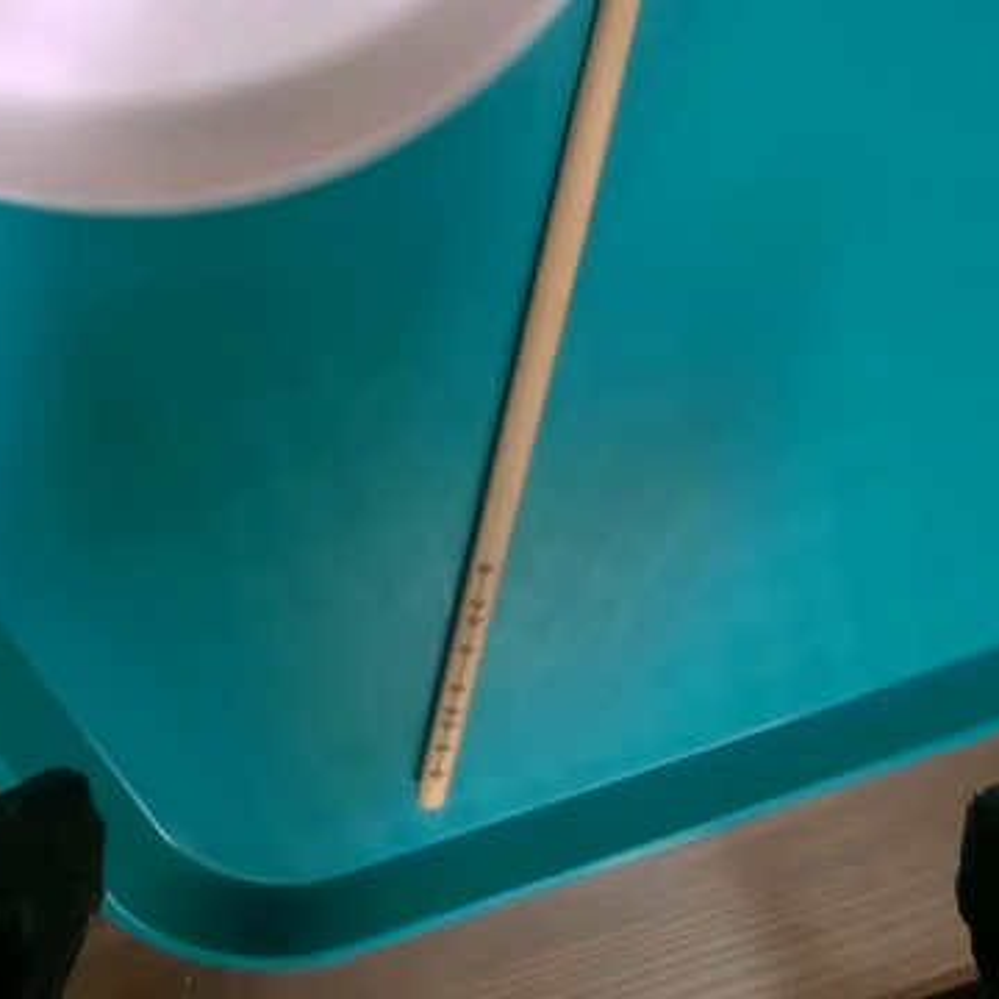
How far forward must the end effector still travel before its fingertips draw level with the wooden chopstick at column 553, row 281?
approximately 10.6 centimeters
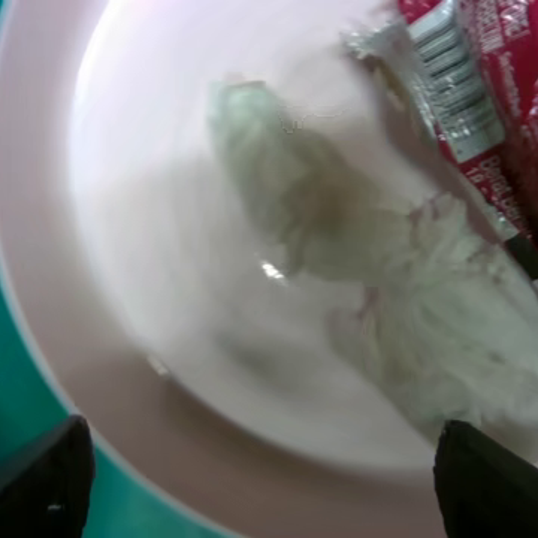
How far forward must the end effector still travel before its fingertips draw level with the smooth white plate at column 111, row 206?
approximately 4.9 centimeters
